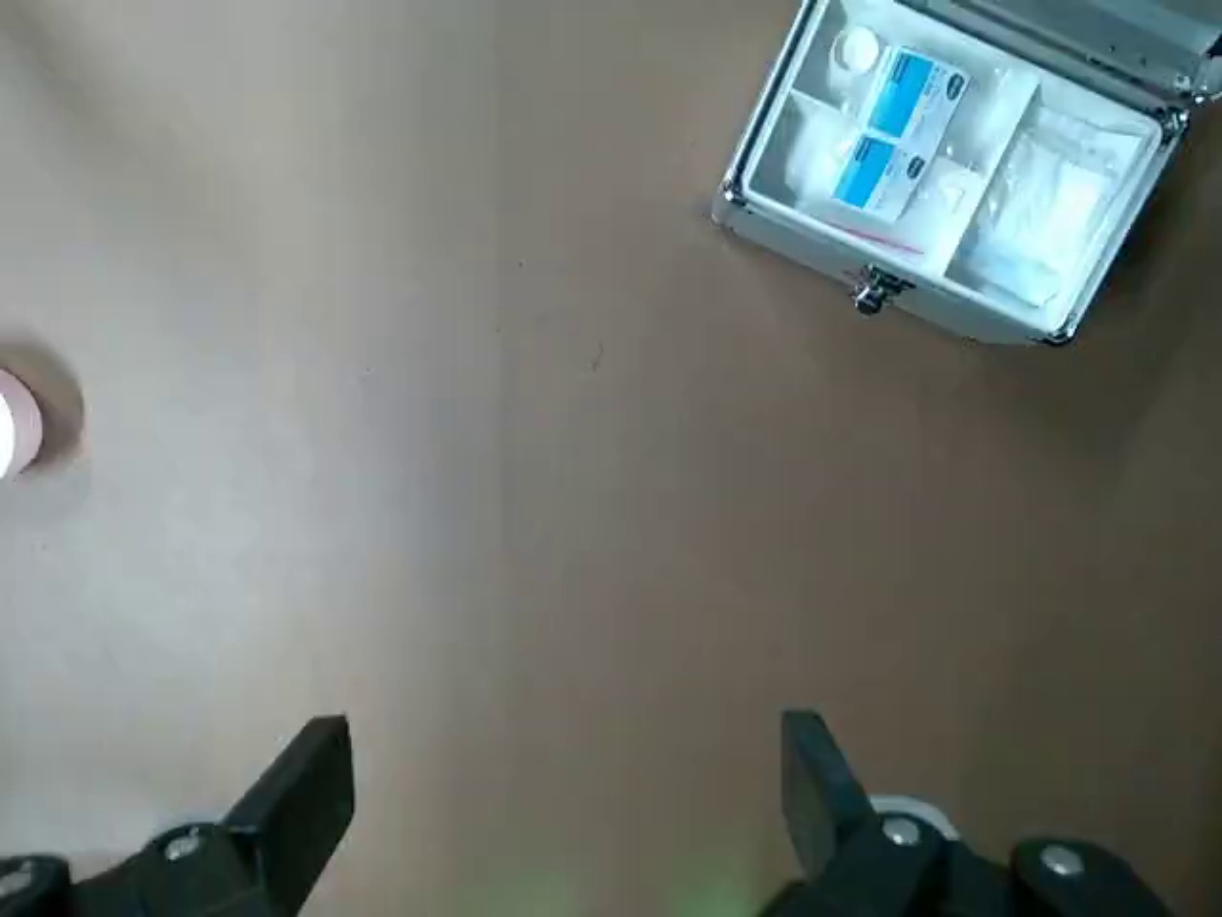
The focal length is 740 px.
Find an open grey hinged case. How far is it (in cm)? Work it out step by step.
Location: (955, 172)
Edges: (726, 172), (1161, 172)
Span in the image = 1161 - 726 = 435 px
Physical span ≈ 27.8 cm
Depth = focal length × physical span / span in the image = 740 × 27.8 / 435 = 47.3 cm
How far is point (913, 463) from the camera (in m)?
0.613
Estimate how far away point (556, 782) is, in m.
0.677
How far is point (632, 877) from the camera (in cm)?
69.0
